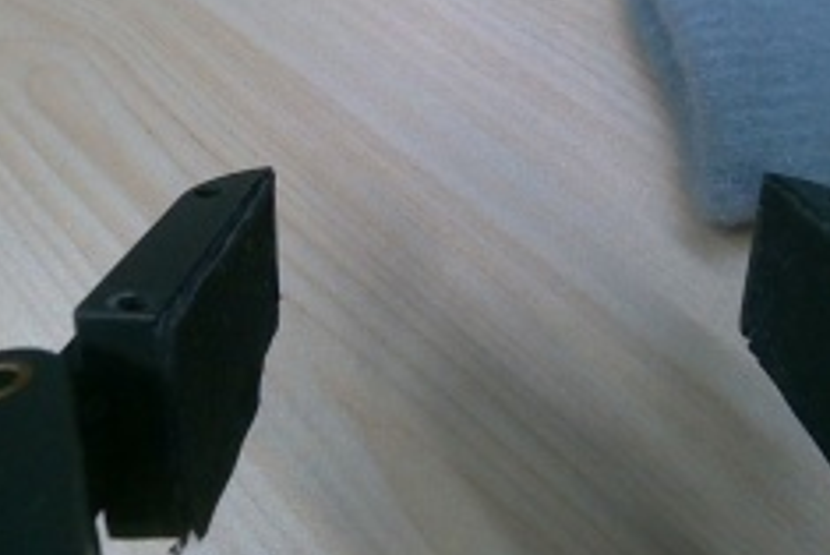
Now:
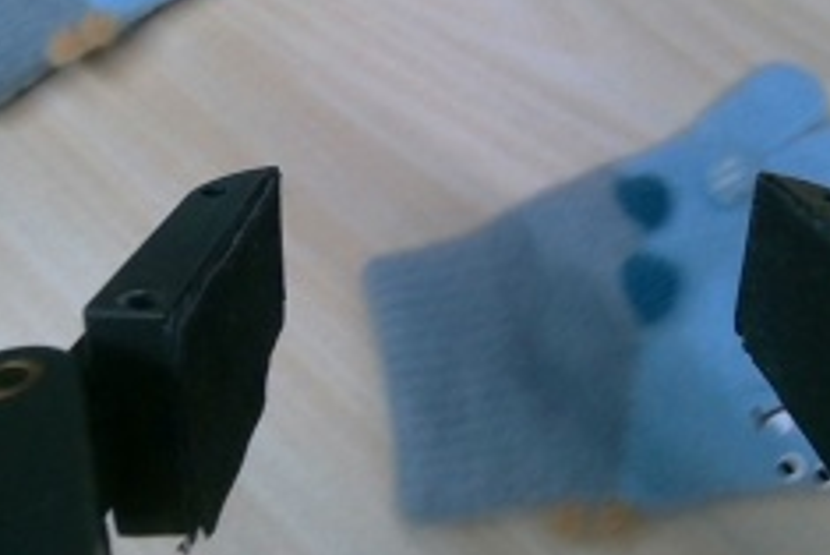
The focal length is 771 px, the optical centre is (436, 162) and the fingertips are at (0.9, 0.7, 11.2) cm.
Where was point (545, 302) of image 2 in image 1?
out of view
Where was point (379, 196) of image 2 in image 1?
out of view
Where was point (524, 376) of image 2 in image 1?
out of view
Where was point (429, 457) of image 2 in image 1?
[748, 121]
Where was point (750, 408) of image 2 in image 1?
out of view
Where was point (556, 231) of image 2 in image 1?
out of view
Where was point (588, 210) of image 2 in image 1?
out of view
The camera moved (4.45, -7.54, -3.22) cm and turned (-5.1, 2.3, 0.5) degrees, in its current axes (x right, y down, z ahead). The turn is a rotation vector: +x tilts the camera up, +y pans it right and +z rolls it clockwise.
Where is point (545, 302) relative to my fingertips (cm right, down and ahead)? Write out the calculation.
Match in image 1: out of view, so can't triangulate
Depth by eye ≈ 15.9 cm
Right of the camera = (x - centre x) × depth / focal length = (545 - 436) × 15.9 / 771 = 2.2 cm
Down from the camera = (y - centre y) × depth / focal length = (302 - 162) × 15.9 / 771 = 2.9 cm
From the fingertips = (right, down, depth) - fingertips = (2.2, 2.9, 15.9) - (0.9, 0.7, 11.2) = (1.3, 2.2, 4.7) cm
Between the fingers? no
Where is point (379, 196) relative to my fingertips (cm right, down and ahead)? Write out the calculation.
Match in image 1: out of view, so can't triangulate
Depth by eye ≈ 18.9 cm
Right of the camera = (x - centre x) × depth / focal length = (379 - 436) × 18.9 / 771 = -1.4 cm
Down from the camera = (y - centre y) × depth / focal length = (196 - 162) × 18.9 / 771 = 0.8 cm
From the fingertips = (right, down, depth) - fingertips = (-1.4, 0.8, 18.9) - (0.9, 0.7, 11.2) = (-2.3, 0.1, 7.7) cm
Between the fingers? no
